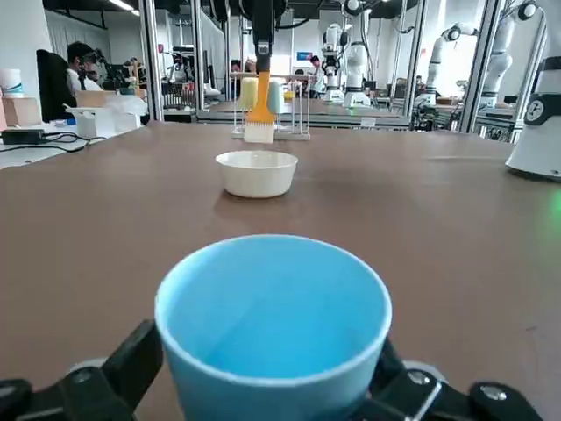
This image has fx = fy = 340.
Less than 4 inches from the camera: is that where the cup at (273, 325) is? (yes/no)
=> no
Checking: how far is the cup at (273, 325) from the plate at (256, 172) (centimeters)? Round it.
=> It comes to 31 centimeters.
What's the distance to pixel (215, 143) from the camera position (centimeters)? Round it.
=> About 88 centimeters from the camera.
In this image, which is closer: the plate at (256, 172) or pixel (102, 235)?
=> Pixel (102, 235), it seems.
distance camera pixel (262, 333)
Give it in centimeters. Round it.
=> About 16 centimeters.
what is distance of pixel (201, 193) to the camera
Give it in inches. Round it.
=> It's about 19 inches away.
